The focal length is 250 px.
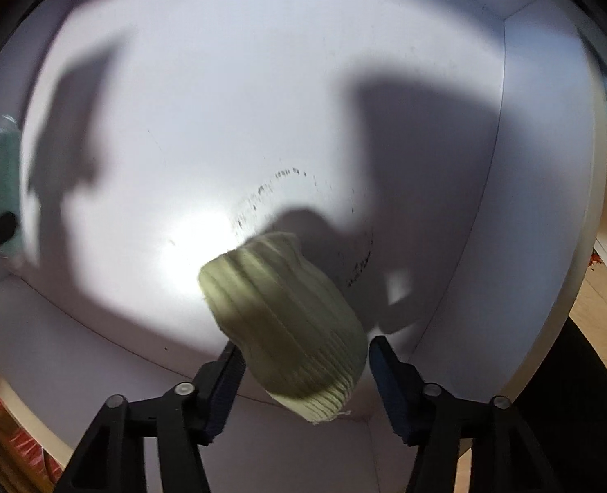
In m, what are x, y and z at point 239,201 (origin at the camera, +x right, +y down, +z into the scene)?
(-0.031, -0.022, 0.117)

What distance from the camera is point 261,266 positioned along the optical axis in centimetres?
9.4

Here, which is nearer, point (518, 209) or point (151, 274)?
point (518, 209)

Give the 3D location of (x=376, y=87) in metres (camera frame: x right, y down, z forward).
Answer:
(0.034, -0.076, 0.099)

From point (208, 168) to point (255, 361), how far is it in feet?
0.295

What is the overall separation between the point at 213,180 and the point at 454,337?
14.6cm

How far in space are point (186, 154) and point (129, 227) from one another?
56 mm

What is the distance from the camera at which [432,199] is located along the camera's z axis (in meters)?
0.114

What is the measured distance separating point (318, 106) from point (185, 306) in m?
0.129

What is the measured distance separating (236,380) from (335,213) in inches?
3.39

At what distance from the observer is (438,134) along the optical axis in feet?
0.341

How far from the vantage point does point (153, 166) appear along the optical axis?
0.368 ft

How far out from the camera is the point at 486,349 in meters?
0.084

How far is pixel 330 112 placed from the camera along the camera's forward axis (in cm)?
10.4

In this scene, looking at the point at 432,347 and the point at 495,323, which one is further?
the point at 432,347

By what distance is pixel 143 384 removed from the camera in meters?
0.134

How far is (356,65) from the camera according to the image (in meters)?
0.094

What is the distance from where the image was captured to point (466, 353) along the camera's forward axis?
0.314ft

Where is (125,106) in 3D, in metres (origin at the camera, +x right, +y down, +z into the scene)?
(-0.102, -0.084, 0.101)

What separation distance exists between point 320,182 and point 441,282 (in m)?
0.086
